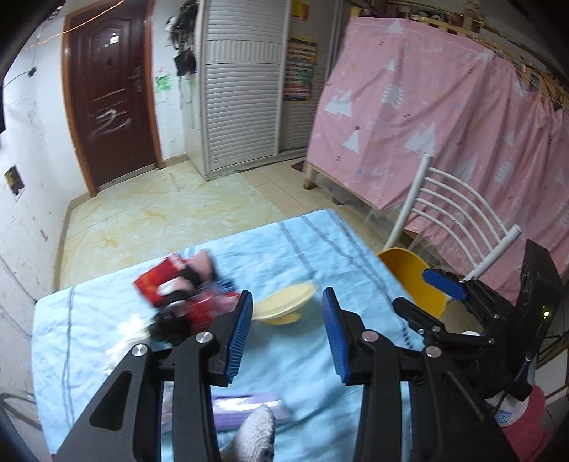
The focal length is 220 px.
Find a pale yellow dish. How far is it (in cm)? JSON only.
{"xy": [285, 302], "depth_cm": 21.9}
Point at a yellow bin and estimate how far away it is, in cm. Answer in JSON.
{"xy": [416, 281], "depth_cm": 50.5}
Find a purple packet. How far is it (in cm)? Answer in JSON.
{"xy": [245, 409], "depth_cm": 15.0}
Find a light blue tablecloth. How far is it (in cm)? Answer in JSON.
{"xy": [306, 359], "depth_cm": 21.1}
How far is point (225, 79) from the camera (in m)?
1.281
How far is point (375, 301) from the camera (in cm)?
26.8
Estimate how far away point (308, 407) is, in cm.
16.7
